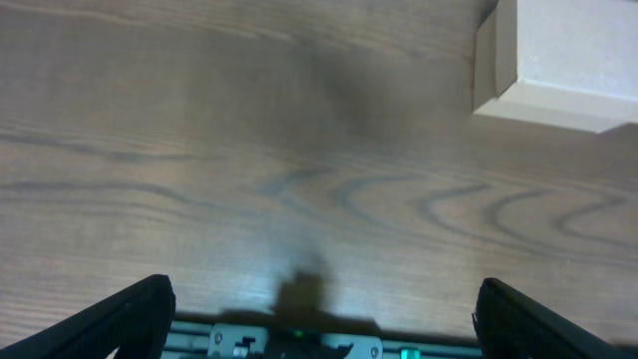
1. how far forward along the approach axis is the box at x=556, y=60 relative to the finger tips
Approx. 31.7 centimetres.
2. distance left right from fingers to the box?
It comes to 26.6 centimetres right.
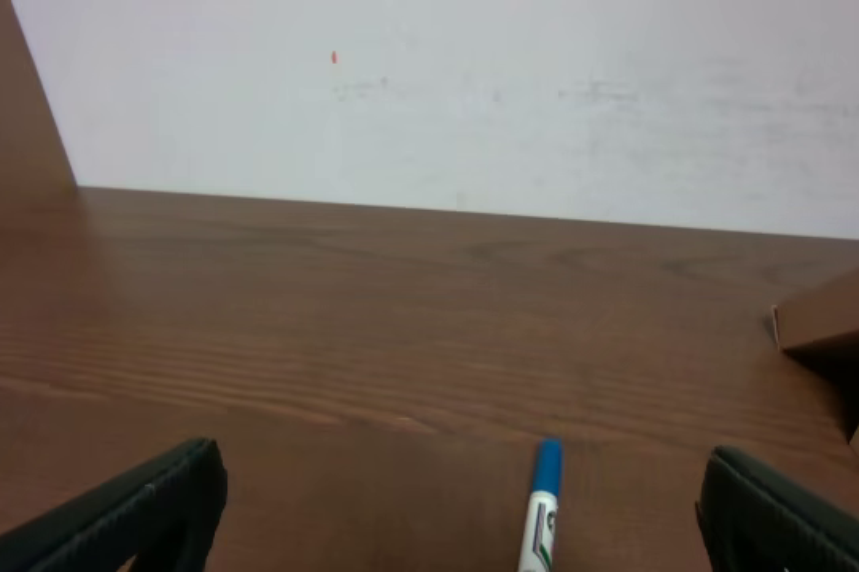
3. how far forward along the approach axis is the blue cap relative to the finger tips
Approx. 16.0 centimetres.
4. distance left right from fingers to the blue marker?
It comes to 4.3 centimetres right.
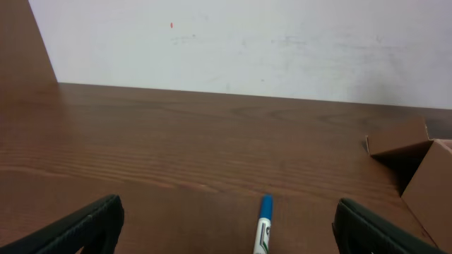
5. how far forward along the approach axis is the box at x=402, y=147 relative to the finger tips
Approx. 20.5 centimetres.
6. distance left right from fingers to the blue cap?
It comes to 5.3 centimetres right.
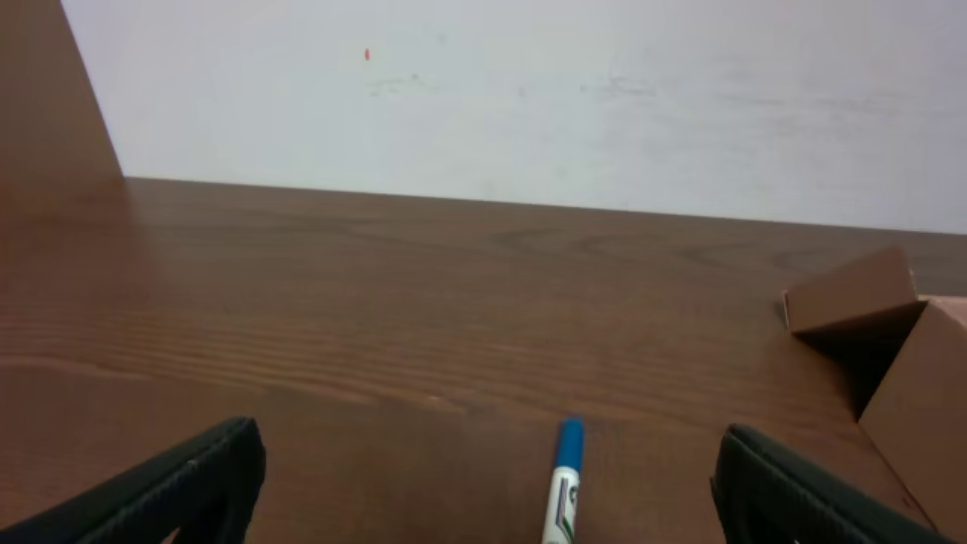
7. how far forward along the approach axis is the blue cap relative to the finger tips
Approx. 16.1 centimetres.
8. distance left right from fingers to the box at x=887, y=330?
It comes to 27.1 centimetres right.
